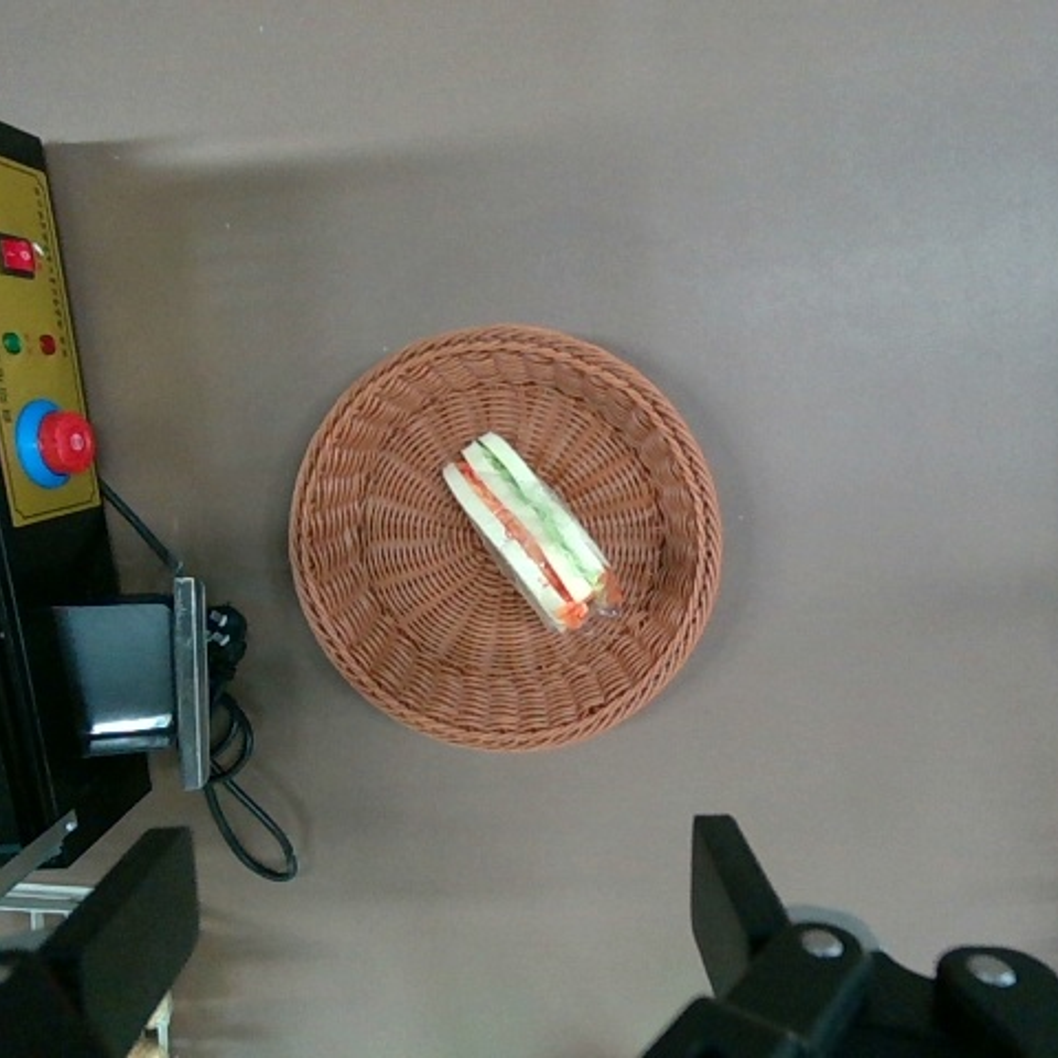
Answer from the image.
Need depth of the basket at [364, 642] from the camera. roughly 61.1 centimeters
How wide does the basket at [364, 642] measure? roughly 29.3 centimeters
